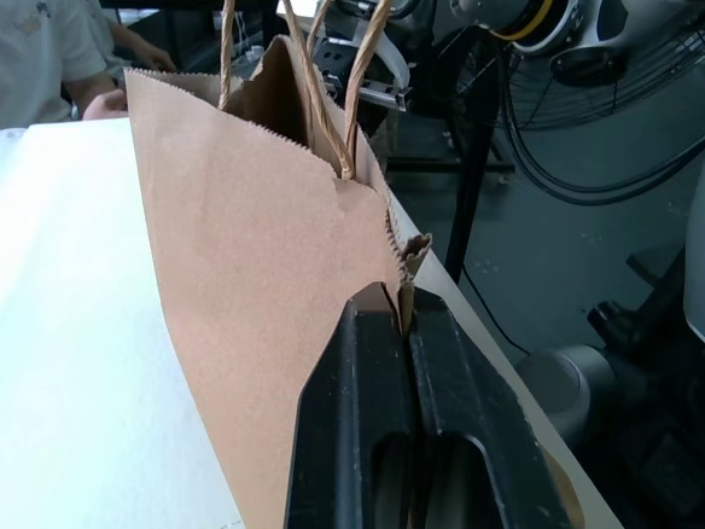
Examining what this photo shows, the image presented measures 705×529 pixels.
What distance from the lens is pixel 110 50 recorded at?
92.3 centimetres

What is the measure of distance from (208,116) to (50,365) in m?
0.21

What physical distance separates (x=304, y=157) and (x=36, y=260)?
33.4 cm

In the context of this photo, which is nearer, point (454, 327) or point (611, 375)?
point (454, 327)

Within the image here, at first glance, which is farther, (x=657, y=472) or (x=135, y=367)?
(x=657, y=472)

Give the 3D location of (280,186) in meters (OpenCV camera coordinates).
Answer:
(-0.018, -0.019, 0.119)

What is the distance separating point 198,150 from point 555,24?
1.056 feet

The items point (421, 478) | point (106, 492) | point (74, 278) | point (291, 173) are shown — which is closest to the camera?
point (421, 478)

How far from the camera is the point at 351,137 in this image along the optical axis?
11.3 cm

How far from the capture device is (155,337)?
29.5cm

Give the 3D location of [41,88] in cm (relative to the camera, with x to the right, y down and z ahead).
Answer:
(-53.8, -30.5, 81.3)

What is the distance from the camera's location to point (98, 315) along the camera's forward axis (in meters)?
0.31

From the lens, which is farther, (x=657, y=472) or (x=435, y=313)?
(x=657, y=472)

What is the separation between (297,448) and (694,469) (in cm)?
46.2

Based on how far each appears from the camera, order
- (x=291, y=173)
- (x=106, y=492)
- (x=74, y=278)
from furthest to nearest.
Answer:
(x=74, y=278)
(x=106, y=492)
(x=291, y=173)

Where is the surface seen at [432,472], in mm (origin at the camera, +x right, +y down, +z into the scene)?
(11, 28, 63)

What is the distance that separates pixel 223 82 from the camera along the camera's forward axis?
18.1 cm

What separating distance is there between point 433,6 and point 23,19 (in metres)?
0.75

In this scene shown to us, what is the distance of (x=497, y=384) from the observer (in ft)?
0.22

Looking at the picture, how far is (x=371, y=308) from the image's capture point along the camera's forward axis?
77 mm

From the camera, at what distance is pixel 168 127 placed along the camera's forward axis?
179mm

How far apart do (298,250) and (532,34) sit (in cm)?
34.5

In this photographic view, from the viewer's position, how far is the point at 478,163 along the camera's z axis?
3.009 ft
